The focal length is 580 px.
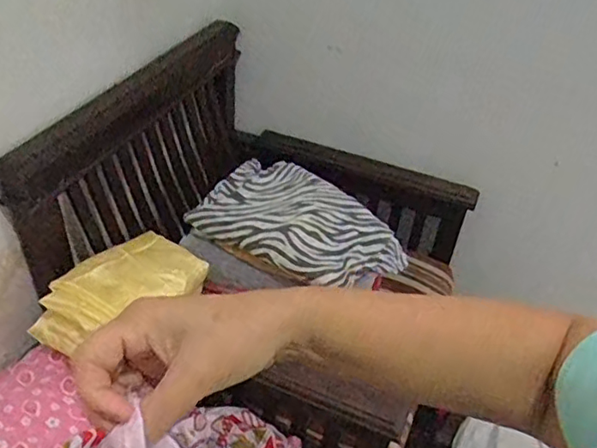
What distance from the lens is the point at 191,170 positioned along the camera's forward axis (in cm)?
121.3

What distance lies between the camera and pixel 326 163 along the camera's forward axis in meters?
1.298

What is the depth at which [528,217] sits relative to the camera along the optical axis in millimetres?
1230

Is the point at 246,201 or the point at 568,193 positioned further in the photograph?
the point at 568,193

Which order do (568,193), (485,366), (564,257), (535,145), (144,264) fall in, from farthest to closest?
(564,257)
(568,193)
(535,145)
(144,264)
(485,366)

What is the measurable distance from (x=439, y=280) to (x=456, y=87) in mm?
434

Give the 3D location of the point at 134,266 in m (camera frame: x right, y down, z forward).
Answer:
(-0.262, 0.068, 0.930)

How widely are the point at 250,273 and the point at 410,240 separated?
0.449 meters

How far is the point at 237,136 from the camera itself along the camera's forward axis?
1.311 metres

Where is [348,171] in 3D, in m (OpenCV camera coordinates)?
(0.110, -0.115, 1.275)

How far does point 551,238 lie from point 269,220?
0.664 meters

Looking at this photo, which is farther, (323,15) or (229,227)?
(323,15)

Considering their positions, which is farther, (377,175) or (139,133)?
(377,175)

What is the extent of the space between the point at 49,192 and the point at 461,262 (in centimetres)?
92.7

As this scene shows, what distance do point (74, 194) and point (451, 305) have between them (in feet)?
2.457

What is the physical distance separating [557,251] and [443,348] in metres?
1.076

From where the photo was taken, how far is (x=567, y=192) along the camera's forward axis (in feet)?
3.745

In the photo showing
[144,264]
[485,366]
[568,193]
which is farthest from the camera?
[568,193]

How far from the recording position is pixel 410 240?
4.334 ft

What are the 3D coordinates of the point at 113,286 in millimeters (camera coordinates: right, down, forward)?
(-278, 94, 879)

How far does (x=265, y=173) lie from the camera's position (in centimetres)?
106.3

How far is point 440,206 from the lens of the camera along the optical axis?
3.970 ft

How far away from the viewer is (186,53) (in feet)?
3.720
